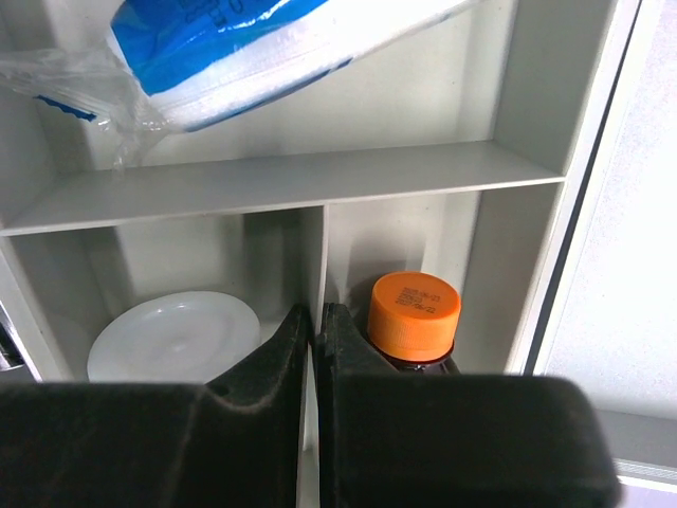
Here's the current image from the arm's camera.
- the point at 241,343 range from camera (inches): 5
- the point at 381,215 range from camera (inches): 6
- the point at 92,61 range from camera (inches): 4
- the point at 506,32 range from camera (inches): 6
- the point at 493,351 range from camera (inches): 7
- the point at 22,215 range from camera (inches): 4
